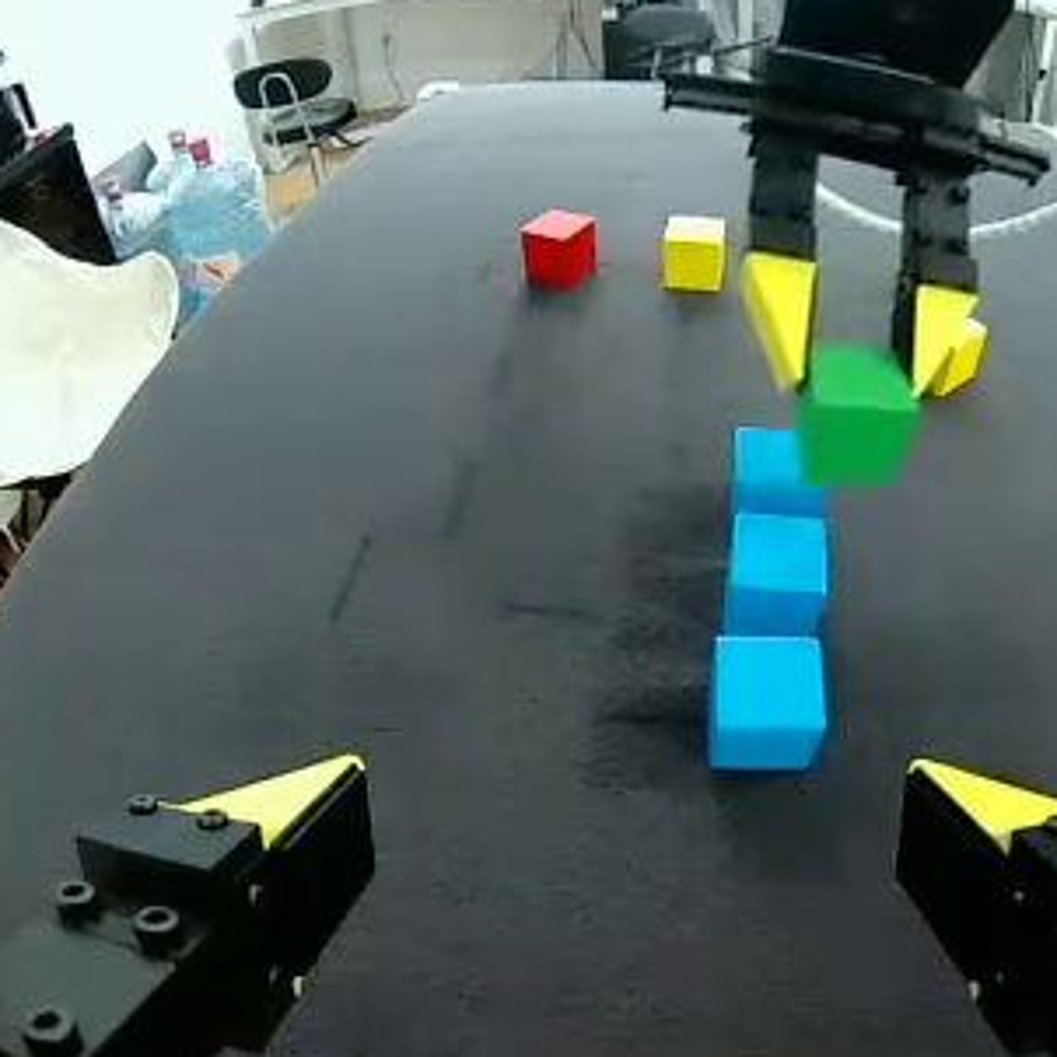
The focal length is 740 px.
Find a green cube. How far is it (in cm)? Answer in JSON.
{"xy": [859, 400], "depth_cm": 20.0}
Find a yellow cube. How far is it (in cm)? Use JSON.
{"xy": [694, 239], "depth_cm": 37.0}
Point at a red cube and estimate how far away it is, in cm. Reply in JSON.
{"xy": [554, 239], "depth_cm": 37.4}
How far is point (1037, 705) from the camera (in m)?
0.22
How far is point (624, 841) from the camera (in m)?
0.20
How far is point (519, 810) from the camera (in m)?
0.20
